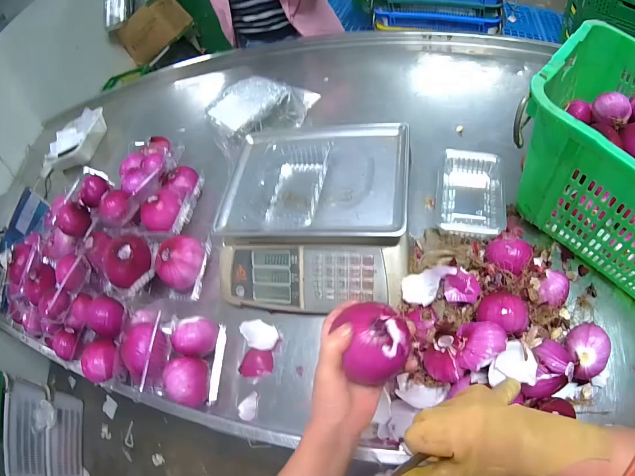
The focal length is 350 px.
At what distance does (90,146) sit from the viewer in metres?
1.086

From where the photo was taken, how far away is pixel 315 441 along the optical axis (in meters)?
0.296

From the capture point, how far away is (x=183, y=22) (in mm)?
1921

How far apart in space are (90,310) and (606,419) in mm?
953

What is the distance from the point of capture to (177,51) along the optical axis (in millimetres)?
1967

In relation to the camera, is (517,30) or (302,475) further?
(517,30)

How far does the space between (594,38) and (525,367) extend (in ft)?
2.130

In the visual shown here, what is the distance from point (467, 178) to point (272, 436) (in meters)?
0.589

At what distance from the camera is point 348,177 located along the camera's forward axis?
60.0 cm

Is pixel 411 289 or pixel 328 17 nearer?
pixel 411 289

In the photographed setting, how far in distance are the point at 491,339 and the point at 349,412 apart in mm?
232

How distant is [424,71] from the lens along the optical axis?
89.1cm

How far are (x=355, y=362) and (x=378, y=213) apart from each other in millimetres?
293

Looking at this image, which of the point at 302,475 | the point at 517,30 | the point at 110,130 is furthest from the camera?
the point at 517,30

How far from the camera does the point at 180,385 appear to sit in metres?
0.515

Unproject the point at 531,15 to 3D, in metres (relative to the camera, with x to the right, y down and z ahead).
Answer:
(1.561, -1.797, 1.948)

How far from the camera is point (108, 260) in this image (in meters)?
0.605

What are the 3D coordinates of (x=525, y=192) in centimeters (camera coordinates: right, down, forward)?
(35.7, -8.7, 53.0)

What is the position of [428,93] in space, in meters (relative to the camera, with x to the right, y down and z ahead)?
(0.278, -0.386, 0.835)

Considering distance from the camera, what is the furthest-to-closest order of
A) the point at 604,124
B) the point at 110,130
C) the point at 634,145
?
1. the point at 110,130
2. the point at 604,124
3. the point at 634,145

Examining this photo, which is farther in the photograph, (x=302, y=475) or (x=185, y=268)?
(x=185, y=268)

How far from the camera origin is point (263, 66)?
1119mm

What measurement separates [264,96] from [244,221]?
1.055ft
